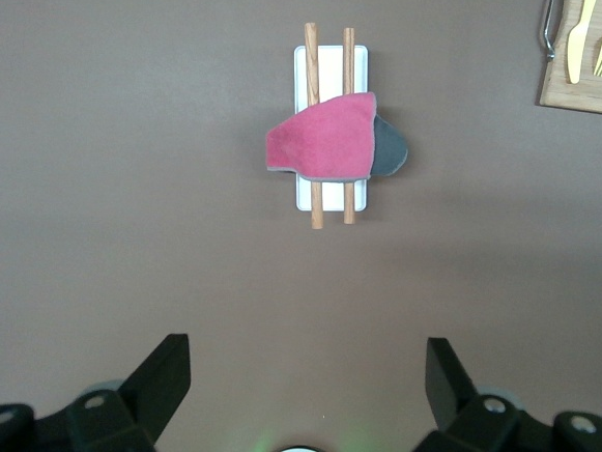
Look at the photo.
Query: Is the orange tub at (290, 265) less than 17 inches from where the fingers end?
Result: I don't see an orange tub.
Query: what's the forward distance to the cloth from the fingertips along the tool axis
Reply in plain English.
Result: The approach-axis offset between the TCP and the cloth is 12.5 inches.
